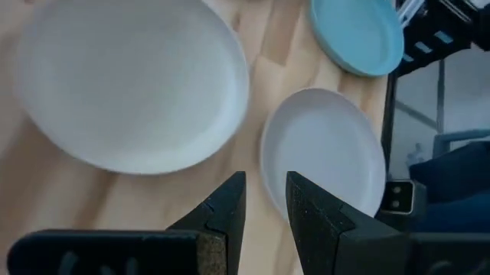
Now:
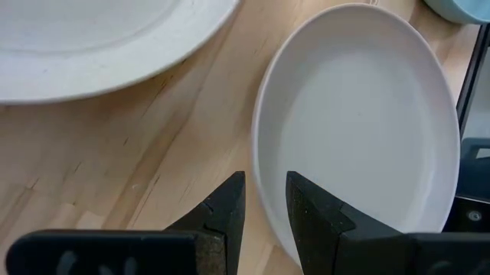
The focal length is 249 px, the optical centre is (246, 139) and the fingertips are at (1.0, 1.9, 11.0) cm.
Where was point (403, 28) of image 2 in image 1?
[337, 97]
